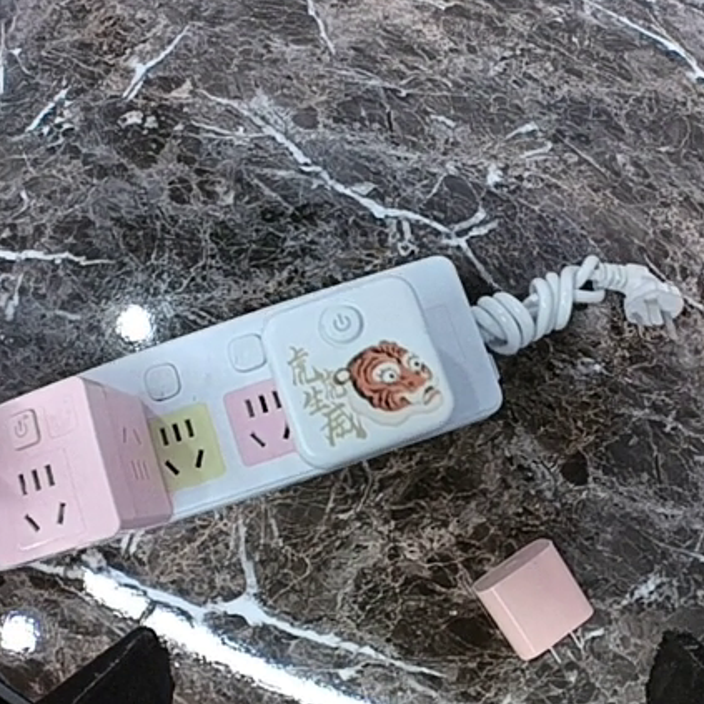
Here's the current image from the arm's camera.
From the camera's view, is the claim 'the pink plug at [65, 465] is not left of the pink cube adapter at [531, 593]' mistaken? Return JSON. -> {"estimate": "yes"}
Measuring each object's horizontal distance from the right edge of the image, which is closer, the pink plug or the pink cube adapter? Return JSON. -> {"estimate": "the pink cube adapter"}
